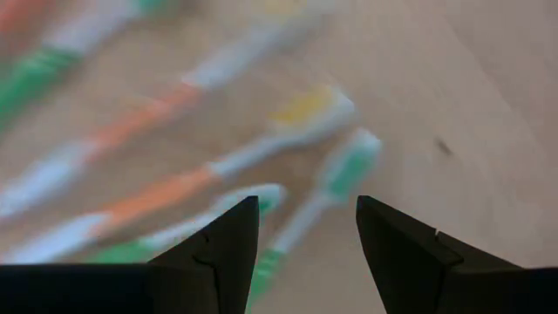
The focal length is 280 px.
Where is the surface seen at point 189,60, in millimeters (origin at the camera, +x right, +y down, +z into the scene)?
(-39, -42, 121)

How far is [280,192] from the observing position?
132 millimetres

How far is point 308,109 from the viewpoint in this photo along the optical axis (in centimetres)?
12.6

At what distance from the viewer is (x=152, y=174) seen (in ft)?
0.42

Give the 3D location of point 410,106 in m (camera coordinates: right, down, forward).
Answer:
(0.059, -0.024, 0.128)

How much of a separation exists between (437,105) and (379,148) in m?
0.03

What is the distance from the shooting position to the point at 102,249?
0.439ft

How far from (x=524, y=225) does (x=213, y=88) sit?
162 mm

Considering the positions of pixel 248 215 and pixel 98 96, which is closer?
pixel 248 215

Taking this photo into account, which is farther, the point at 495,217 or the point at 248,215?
the point at 495,217

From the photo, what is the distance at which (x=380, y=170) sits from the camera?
13.2cm

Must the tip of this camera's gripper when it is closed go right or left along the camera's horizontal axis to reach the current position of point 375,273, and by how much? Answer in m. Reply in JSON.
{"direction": "right", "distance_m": 0.020}

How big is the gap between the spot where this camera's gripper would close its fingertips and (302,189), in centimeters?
2.3

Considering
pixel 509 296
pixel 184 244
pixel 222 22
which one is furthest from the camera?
pixel 222 22

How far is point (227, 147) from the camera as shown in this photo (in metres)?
0.13

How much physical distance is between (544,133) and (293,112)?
0.387ft

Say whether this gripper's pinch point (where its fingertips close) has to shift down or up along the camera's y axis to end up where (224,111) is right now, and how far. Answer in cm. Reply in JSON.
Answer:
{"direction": "up", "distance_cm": 3.9}

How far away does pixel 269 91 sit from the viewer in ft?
0.41

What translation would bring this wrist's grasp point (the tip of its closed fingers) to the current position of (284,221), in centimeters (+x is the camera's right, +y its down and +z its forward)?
(-0.9, 1.1, 2.5)

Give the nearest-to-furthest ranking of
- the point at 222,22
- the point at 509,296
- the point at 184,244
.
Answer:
the point at 509,296
the point at 184,244
the point at 222,22

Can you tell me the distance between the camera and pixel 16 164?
0.13 meters

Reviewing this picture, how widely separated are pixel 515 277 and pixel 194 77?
0.391ft

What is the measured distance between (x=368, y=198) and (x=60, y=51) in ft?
0.46

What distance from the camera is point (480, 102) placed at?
0.421ft

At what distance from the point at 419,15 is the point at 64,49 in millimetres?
153

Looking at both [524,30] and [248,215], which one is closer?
[248,215]

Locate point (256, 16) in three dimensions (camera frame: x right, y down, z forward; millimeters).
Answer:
(-10, -60, 120)
